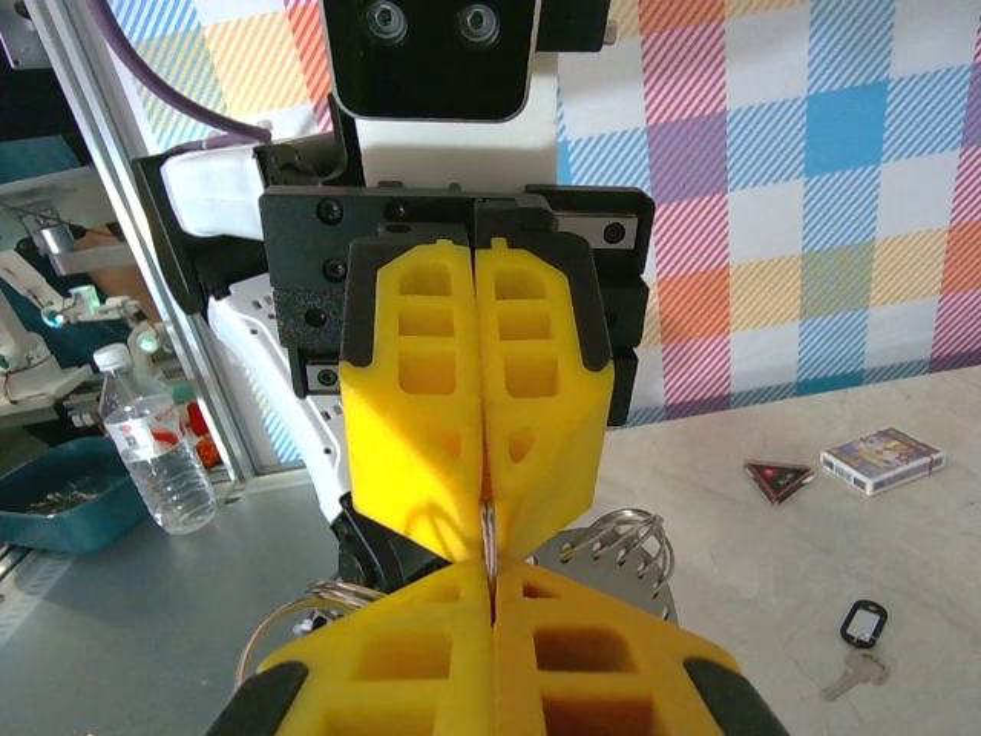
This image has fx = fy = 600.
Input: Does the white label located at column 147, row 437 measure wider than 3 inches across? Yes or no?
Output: no
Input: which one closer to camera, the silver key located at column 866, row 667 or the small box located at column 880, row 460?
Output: the silver key
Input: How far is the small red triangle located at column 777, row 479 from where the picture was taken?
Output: 0.591 metres
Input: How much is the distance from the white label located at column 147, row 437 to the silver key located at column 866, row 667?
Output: 0.678 metres
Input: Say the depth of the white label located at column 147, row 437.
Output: 0.641 metres
